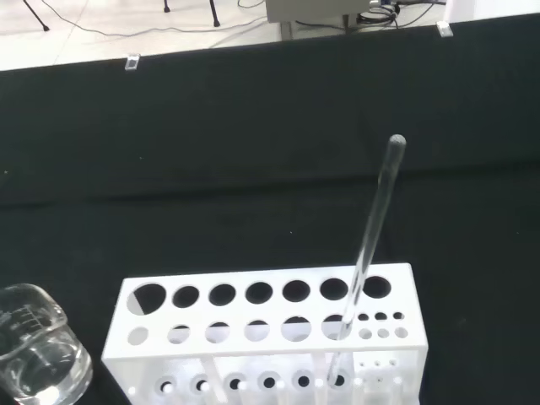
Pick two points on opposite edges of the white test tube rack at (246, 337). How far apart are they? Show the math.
Actual size ≈ 22.7 cm
Edge pixels: (108, 334), (424, 334)
Apparent size = 424 - 108 = 316 px
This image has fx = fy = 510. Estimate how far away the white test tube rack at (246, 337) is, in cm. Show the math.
Distance = focal length · actual size / apparent size = 510 · 22.7 / 316 = 36.6 cm
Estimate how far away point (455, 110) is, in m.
0.669
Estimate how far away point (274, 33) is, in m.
2.424
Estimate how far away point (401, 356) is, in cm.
41.5
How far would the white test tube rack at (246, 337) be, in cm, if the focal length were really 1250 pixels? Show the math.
Distance = focal length · actual size / apparent size = 1250 · 22.7 / 316 = 89.8 cm
